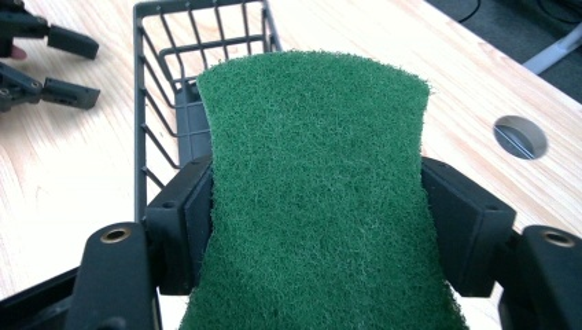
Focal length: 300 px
* **the spot at x=378, y=114 range from camera:** 0.08 m.
* **foreground pick, the spot at x=408, y=129 vs the spot at x=132, y=83:** The spot at x=408, y=129.
* **larger camera distance the spot at x=168, y=15 or the spot at x=304, y=136:** The spot at x=168, y=15.
* **depth at the spot at x=445, y=268:** 0.07 m.
